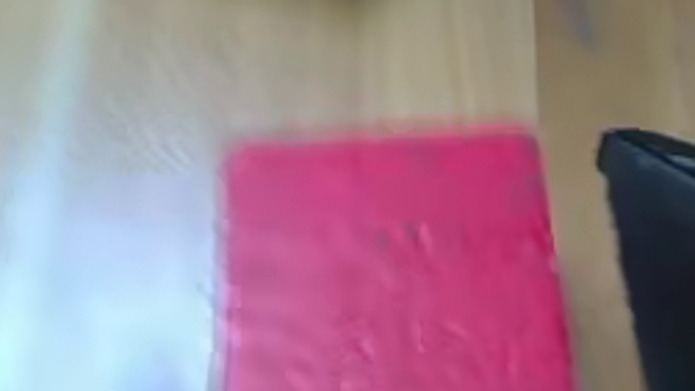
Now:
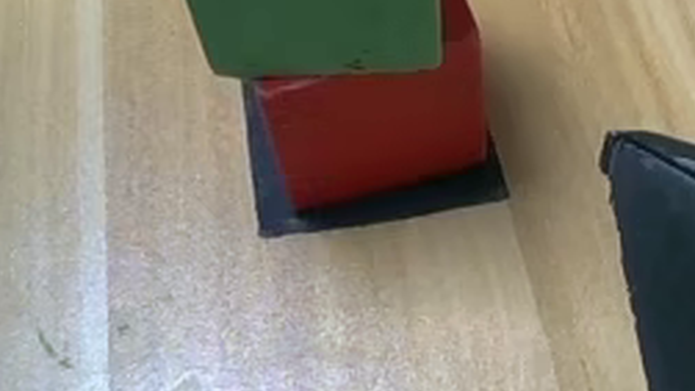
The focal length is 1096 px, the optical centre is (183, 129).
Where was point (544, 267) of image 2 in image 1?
out of view
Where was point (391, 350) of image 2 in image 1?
out of view
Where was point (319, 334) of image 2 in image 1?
out of view
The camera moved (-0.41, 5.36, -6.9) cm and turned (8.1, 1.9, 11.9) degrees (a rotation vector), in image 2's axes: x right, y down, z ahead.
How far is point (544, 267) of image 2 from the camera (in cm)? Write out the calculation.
Same point in image 1: out of view, so can't triangulate
Depth ≈ 20.5 cm
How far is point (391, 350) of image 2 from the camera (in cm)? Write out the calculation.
Same point in image 1: out of view, so can't triangulate
Depth ≈ 20.2 cm
